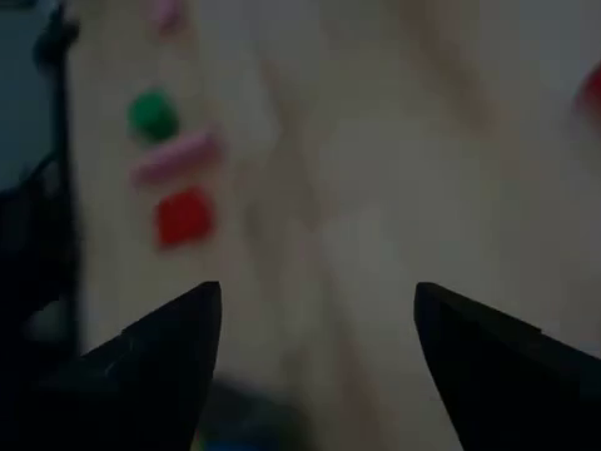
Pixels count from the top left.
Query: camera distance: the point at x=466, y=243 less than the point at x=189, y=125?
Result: yes
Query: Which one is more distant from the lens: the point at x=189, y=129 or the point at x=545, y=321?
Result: point at x=189, y=129
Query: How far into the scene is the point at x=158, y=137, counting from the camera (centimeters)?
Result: 34.2
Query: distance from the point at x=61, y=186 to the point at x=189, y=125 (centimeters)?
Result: 13.7
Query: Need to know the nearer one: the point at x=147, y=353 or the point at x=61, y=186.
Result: point at x=147, y=353
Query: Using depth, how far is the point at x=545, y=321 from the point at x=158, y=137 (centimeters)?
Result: 30.7
